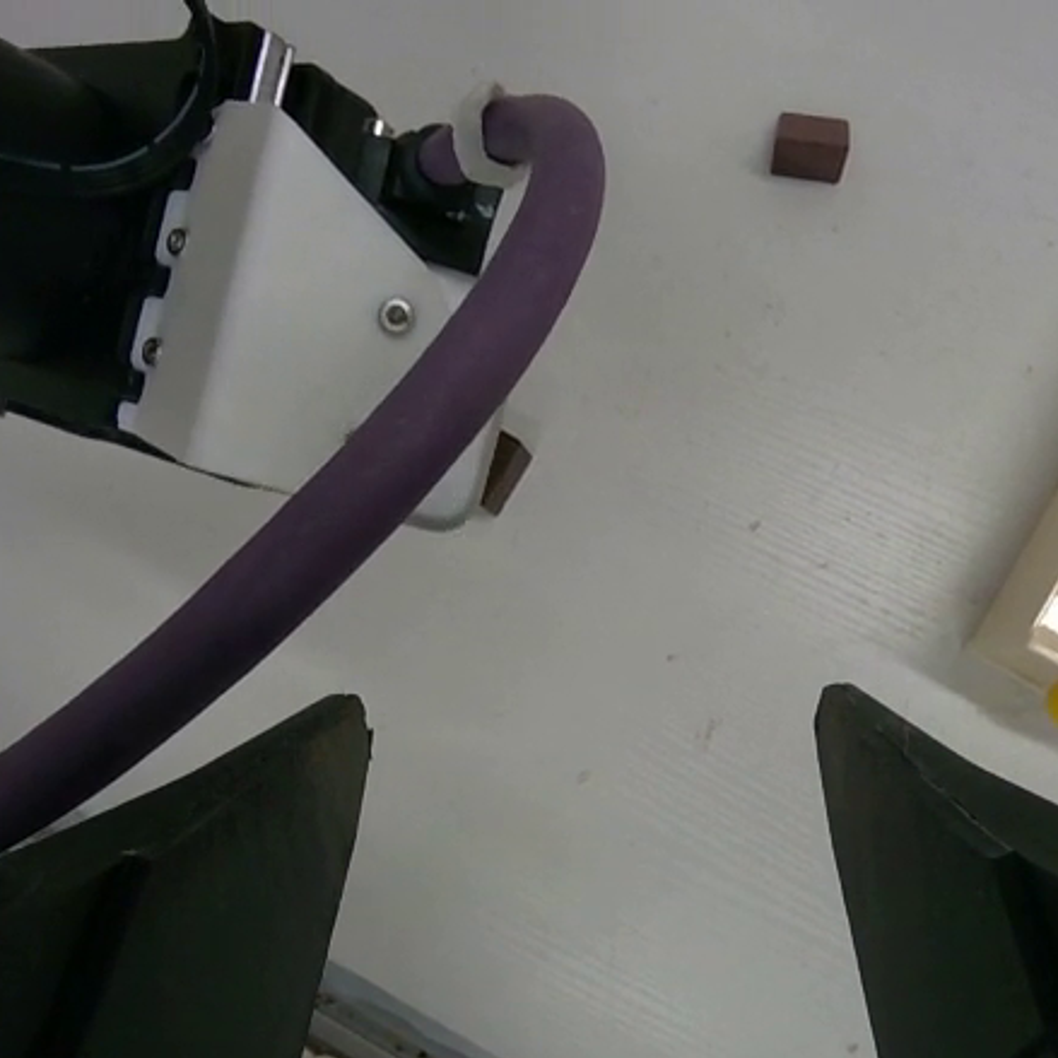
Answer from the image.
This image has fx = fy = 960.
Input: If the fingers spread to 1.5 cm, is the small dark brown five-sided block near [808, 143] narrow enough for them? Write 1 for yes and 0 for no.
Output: 0
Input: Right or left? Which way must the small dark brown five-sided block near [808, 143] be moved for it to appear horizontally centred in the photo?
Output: Left
